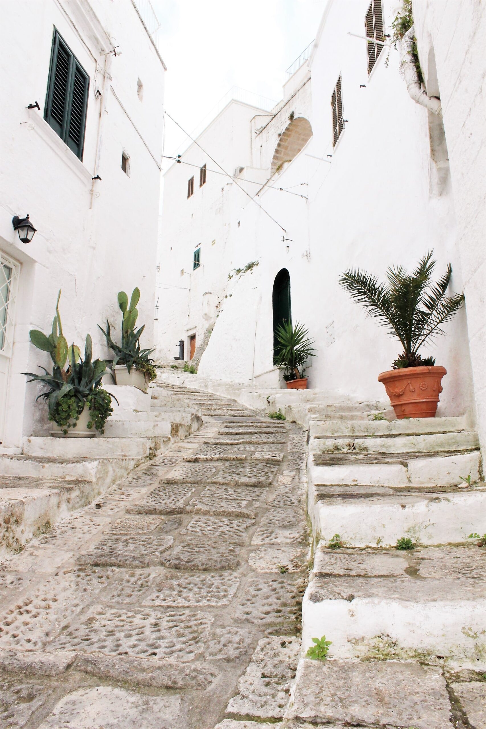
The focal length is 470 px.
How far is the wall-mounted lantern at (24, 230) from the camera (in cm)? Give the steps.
Edges: (15, 215), (28, 242)
Real span ~ 26.1 cm
Apparent span = sqrt((28 - 15)**2 + (242 - 215)**2) = 30 px
Distance from the camera = focal length * real span / apparent span = 470 * 26.1 / 30 = 408.9 cm
